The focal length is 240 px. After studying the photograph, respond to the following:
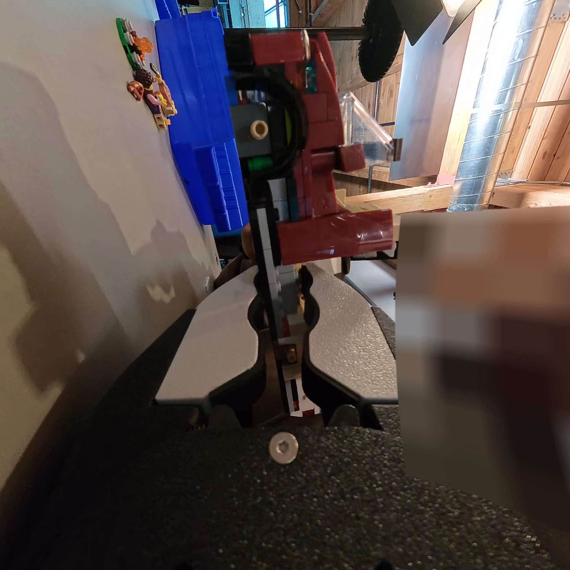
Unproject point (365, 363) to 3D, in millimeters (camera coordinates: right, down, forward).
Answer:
(24, 24, 72)

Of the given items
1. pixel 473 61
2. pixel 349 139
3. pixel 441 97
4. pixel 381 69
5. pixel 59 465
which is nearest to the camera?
pixel 59 465

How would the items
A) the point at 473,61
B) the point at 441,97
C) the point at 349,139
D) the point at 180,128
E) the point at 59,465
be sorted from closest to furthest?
the point at 59,465 → the point at 349,139 → the point at 180,128 → the point at 473,61 → the point at 441,97

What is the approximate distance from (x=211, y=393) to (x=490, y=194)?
7.735ft

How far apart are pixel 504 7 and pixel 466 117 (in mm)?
652

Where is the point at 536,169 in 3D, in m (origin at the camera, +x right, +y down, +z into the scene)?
(2.078, -0.954, 1.977)

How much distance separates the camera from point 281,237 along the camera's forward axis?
0.092 m

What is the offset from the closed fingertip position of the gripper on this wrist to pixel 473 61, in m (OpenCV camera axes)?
(1.386, -1.636, 1.617)

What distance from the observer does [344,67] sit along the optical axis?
4240 mm

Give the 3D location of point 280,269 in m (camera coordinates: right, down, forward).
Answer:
(-0.002, -0.007, 0.107)

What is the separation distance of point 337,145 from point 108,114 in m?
0.138

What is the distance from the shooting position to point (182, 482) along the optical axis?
0.147ft

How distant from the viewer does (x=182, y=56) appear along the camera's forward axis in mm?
358

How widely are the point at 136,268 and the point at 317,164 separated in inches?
4.33

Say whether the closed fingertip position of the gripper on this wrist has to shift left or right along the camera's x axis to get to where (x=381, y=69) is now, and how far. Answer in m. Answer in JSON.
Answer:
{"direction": "right", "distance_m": 0.541}

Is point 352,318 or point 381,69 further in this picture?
point 381,69

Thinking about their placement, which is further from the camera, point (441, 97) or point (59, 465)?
point (441, 97)

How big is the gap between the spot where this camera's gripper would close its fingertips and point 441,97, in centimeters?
273.1

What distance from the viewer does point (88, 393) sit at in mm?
77

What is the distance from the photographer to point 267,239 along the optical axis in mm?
93

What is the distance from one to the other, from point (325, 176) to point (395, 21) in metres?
1.755

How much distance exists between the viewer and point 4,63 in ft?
0.232

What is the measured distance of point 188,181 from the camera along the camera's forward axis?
14.25 inches

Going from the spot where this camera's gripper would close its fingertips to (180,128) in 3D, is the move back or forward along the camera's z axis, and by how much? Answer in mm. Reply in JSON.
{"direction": "forward", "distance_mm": 170}

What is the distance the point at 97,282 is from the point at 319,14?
6.412 metres

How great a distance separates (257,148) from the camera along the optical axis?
0.275 feet

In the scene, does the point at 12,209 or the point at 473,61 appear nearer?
the point at 12,209
